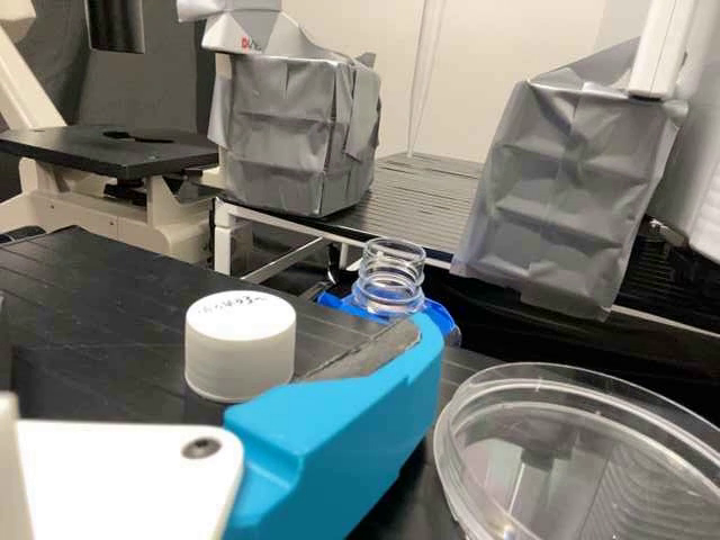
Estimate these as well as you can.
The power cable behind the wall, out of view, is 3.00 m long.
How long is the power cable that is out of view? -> The power cable is 3.00 m long.
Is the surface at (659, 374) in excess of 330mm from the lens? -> Yes.
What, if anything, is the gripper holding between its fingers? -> Nothing that can be seen
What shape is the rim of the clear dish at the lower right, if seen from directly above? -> Circular
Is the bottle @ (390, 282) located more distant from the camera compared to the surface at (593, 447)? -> Yes.
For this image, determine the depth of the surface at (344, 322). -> 231mm or so.
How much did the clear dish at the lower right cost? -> Can't tell from the photo
